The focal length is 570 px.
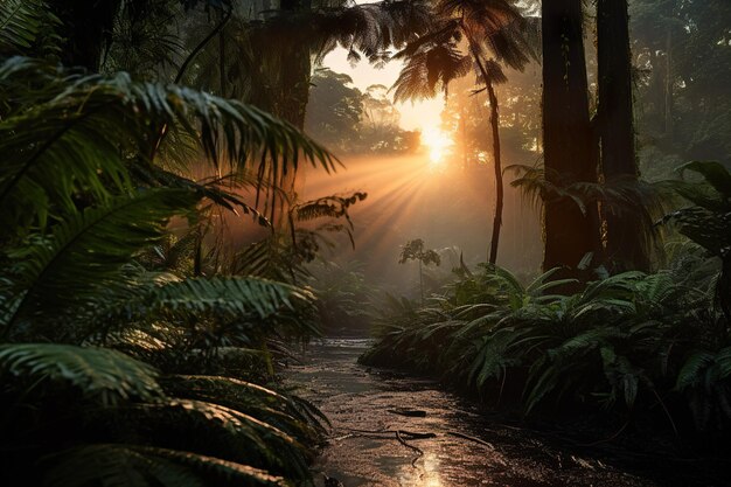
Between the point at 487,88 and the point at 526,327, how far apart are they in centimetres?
588

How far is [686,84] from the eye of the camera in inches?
1417

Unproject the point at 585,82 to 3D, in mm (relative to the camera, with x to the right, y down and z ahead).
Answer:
(2963, -2169, 7672)

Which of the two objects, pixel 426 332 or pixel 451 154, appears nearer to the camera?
pixel 426 332

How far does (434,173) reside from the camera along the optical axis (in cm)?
4788

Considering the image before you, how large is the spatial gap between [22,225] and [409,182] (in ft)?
146

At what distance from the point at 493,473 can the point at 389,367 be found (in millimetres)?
5280

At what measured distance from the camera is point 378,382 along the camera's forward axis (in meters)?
6.96

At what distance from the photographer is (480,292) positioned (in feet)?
25.2

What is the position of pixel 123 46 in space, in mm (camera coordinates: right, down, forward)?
(-2760, -2248, 6492)

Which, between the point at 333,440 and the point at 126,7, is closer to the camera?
the point at 333,440

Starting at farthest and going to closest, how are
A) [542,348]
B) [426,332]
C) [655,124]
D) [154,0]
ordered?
1. [655,124]
2. [426,332]
3. [154,0]
4. [542,348]

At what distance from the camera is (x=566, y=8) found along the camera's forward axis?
786 centimetres

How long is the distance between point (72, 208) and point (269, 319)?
0.98m

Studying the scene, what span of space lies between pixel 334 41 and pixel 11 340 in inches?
365

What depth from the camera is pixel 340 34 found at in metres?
9.22

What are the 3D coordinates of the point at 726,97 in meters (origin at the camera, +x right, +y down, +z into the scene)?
(21.26, -8.59, 33.53)

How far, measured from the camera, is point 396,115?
215ft

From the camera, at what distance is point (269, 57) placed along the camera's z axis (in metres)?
9.10

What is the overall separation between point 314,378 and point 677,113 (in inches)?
1433

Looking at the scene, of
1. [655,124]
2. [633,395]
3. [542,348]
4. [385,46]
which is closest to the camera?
[633,395]

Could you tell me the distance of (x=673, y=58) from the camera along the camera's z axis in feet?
116

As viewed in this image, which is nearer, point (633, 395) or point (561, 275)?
point (633, 395)
